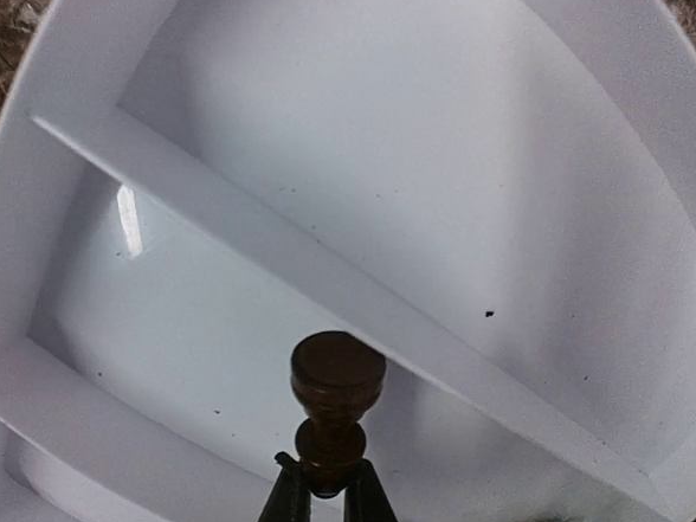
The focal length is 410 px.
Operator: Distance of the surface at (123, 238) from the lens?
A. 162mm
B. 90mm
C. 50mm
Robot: B
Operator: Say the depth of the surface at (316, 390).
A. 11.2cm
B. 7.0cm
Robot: B
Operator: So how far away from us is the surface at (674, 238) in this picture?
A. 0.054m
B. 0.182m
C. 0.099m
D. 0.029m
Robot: C
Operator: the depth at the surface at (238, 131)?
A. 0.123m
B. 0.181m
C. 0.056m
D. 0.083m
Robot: D
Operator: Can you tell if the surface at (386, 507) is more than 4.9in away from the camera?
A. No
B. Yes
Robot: A
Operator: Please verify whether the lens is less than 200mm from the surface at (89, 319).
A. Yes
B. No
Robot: A
